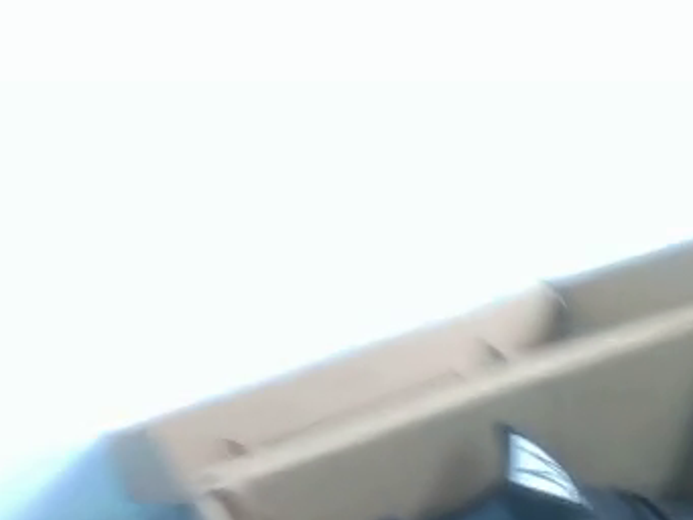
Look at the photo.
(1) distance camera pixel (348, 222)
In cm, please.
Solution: Pixel (348, 222) sits about 75.0 cm away.
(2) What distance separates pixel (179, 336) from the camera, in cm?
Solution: Its depth is about 73.2 cm.
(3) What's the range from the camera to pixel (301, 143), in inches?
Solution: Estimated at 28.2 in.
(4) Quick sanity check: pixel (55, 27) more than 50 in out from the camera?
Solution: nope
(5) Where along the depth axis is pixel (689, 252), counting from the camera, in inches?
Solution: Somewhere near 31.0 in.
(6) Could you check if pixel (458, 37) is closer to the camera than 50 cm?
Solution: nope
